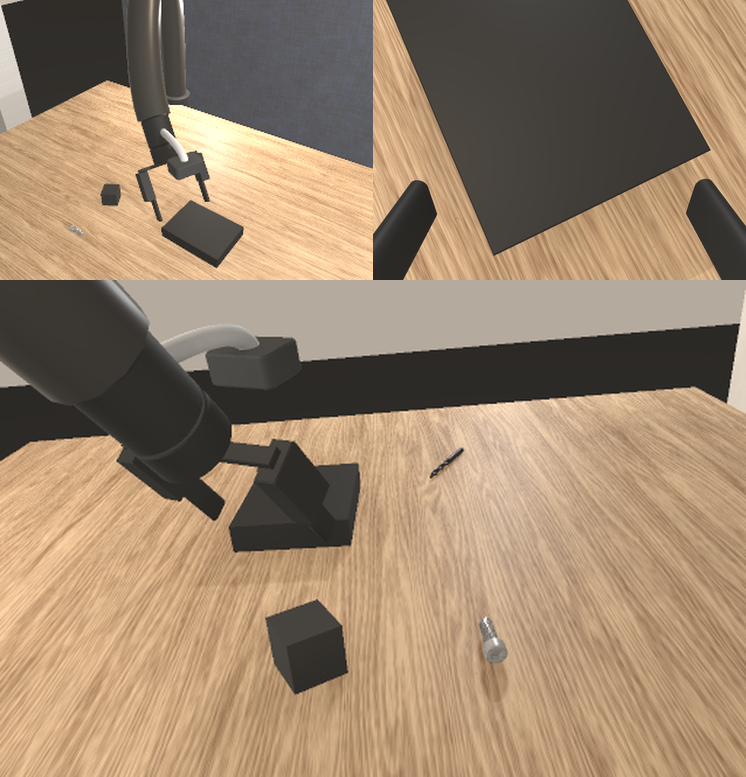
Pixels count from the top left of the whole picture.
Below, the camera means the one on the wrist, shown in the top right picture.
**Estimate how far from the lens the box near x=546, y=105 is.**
About 0.105m.

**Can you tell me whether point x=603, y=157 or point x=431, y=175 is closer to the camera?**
Point x=603, y=157 is closest.

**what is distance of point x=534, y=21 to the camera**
About 0.110m from the camera.

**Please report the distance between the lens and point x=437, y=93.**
Roughly 0.107m from the viewpoint.

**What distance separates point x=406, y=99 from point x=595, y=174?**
roughly 0.099m

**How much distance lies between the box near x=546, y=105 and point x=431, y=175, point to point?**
About 0.066m.

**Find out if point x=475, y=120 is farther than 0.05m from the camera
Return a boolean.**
True

